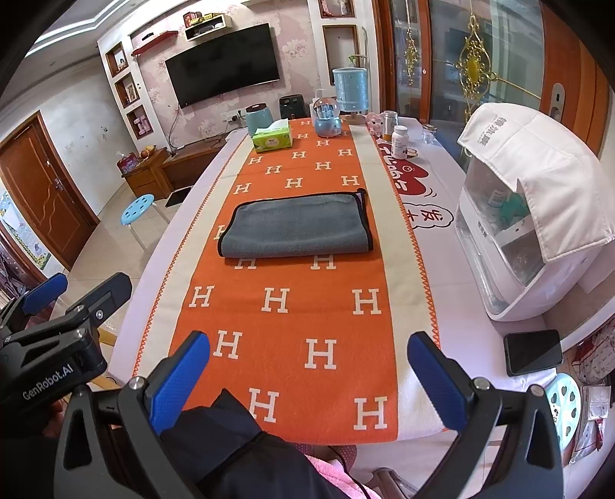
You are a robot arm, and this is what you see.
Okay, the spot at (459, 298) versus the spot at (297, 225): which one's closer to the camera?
The spot at (459, 298), it seems.
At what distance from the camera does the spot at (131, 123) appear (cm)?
It's roughly 179cm from the lens.
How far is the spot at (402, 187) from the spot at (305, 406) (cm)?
Just about 53cm.
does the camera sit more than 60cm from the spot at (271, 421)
No
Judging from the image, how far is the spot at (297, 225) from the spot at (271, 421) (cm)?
That's roughly 36cm.
